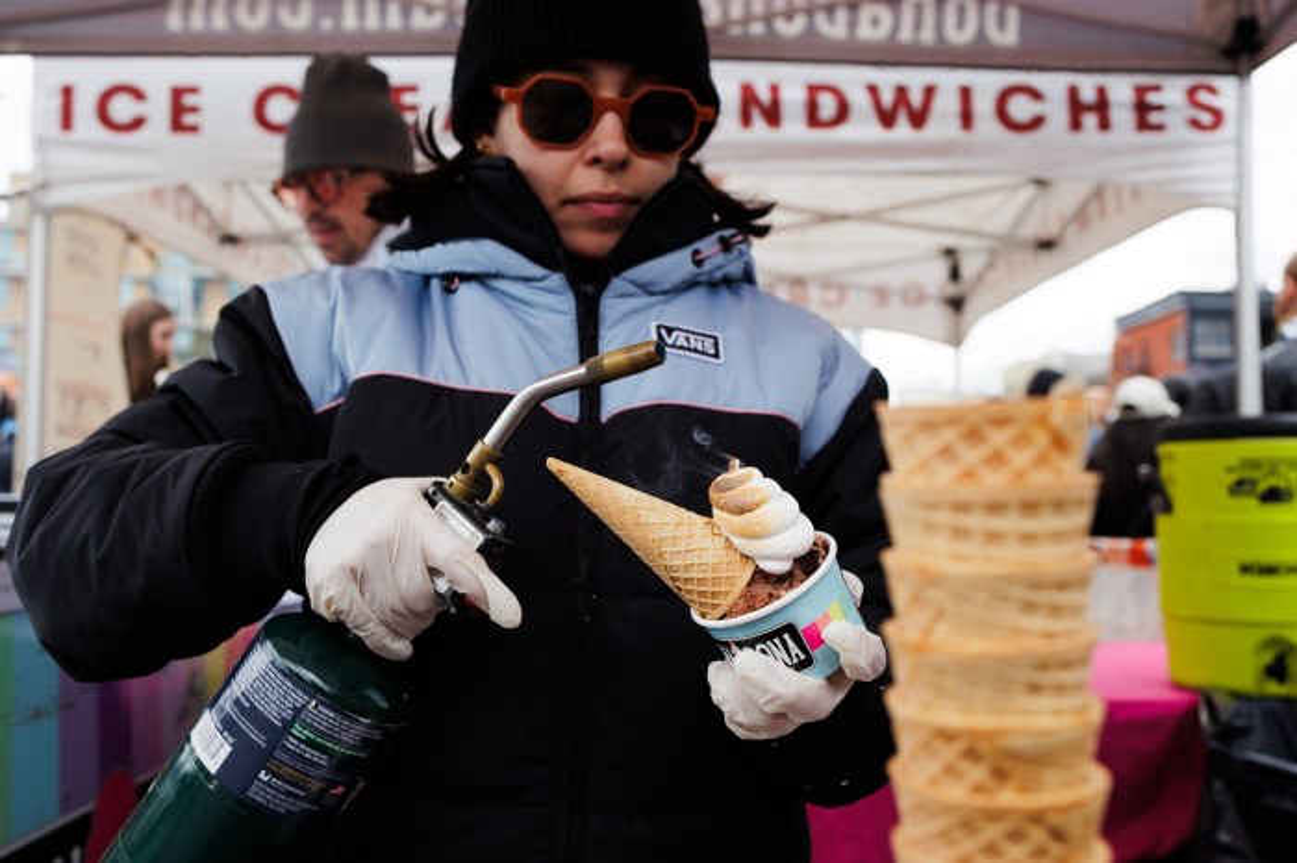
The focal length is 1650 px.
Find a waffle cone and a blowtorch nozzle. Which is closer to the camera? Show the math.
Waffle cone: pixel (994, 747), depth ~ 67.9 cm
Blowtorch nozzle: pixel (488, 450), depth ~ 95.3 cm
Compare the depths: 67.9 < 95.3
Closer to the camera: waffle cone
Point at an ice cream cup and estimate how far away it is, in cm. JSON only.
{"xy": [793, 621], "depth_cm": 90.4}
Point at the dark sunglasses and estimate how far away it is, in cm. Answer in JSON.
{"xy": [584, 108], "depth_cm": 115.6}
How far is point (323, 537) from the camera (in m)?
0.940
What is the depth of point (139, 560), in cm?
97.2
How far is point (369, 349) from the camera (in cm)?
110.2
